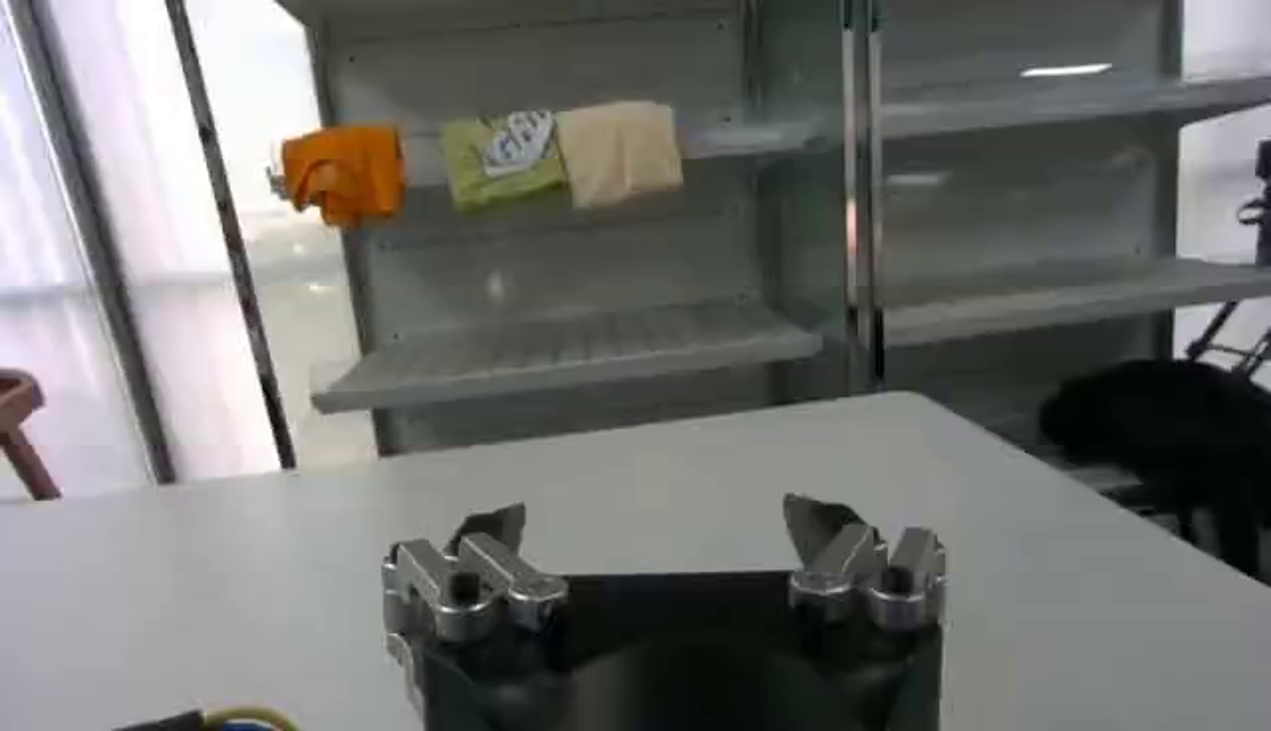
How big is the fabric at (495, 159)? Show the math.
True size ≈ 18.0 cm
Opposite edges: (448, 169), (557, 147)
Size in the image = √((557 − 448)² + (169 − 147)²) = 111 px
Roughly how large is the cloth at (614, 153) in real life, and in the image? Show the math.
True size ≈ 18.7 cm
Opposite edges: (566, 163), (677, 140)
Size in the image = √((677 − 566)² + (163 − 140)²) = 113 px
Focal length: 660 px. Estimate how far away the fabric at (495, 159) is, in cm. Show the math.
Distance from the camera = focal length × true size / size in the image = 660 × 18.0 / 111 = 107.0 cm
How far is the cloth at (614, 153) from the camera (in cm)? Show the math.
Distance from the camera = focal length × true size / size in the image = 660 × 18.7 / 113 = 109.2 cm
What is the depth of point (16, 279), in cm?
164.5
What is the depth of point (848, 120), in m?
0.988
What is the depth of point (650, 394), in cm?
153.0
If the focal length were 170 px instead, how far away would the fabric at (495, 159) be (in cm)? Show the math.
Distance from the camera = focal length × true size / size in the image = 170 × 18.0 / 111 = 27.6 cm
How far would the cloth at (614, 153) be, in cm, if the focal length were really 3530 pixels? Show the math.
Distance from the camera = focal length × true size / size in the image = 3530 × 18.7 / 113 = 584.2 cm
